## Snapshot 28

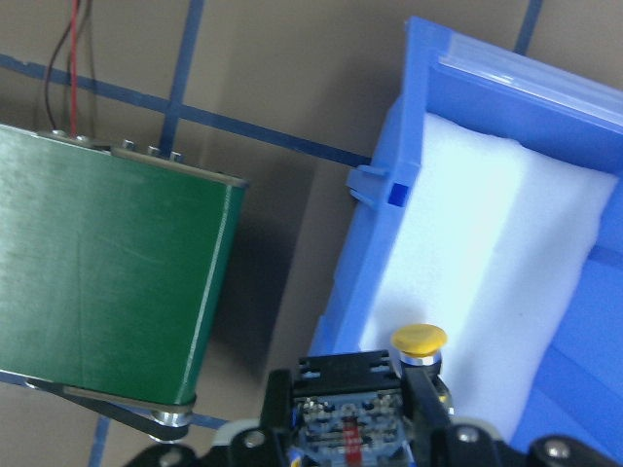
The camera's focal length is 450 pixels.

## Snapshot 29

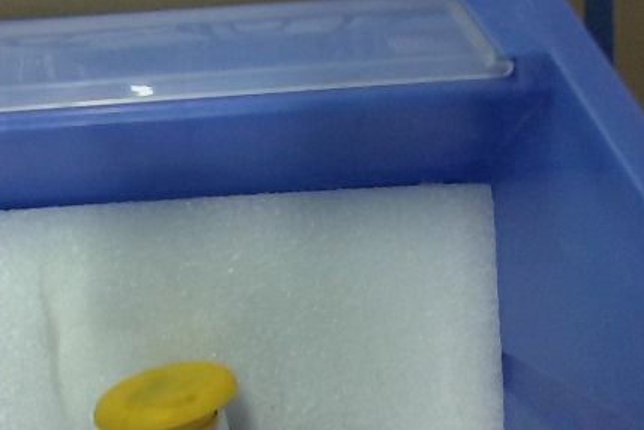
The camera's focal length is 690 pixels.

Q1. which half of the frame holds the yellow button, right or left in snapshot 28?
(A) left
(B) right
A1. B

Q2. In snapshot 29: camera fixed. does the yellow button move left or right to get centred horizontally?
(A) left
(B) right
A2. B

